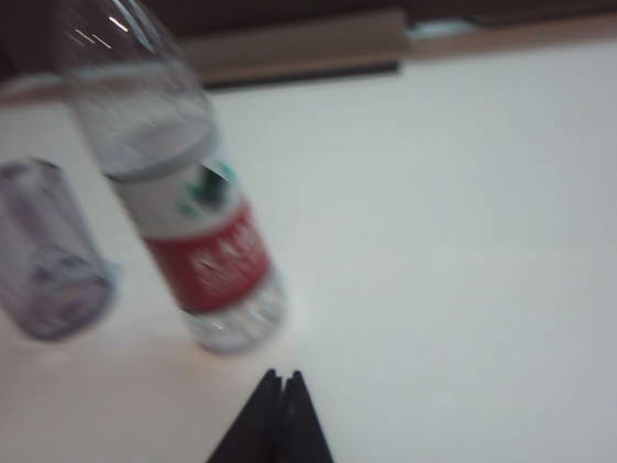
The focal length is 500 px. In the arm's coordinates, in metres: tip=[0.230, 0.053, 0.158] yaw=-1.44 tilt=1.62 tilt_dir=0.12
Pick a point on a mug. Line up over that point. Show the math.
Mug: at (39, 247)
Spot straight below the gripper: below the image
Gap right in the image ~ -0.207 m
Gap up in the image ~ 0.205 m
Image right, in the arm's axes = (cos(yaw), sin(yaw)) = (cos(-1.44), sin(-1.44)) = (0.130, -0.991)
Image up, in the arm's axes = (-sin(yaw), cos(yaw)) = (0.991, 0.130)
Move = gap right * image right + gap up * image up = -0.207 * (0.130, -0.991) + 0.205 * (0.991, 0.130) = (0.176, 0.232) m
New position = tip + move = (0.230, 0.053) + (0.176, 0.232) = (0.406, 0.285) m
Distance to move = sqrt(0.176**2 + 0.232**2) = 0.291 m
Lined up already (within 0.02 m)? 0.291 >= 0.02, so no
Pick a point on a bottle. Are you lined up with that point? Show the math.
Bottle: at (173, 173)
Spot straight below the gripper: below the image
Gap right in the image ~ -0.075 m
Gap up in the image ~ 0.150 m
Image right, in the arm's axes = (cos(yaw), sin(yaw)) = (cos(-1.44), sin(-1.44)) = (0.130, -0.991)
Image up, in the arm's axes = (-sin(yaw), cos(yaw)) = (0.991, 0.130)
Move = gap right * image right + gap up * image up = -0.075 * (0.130, -0.991) + 0.150 * (0.991, 0.130) = (0.139, 0.094) m
New position = tip + move = (0.230, 0.053) + (0.139, 0.094) = (0.369, 0.147) m
Distance to move = sqrt(0.139**2 + 0.094**2) = 0.168 m
Lined up (within 0.02 m)? 0.168 >= 0.02, so no
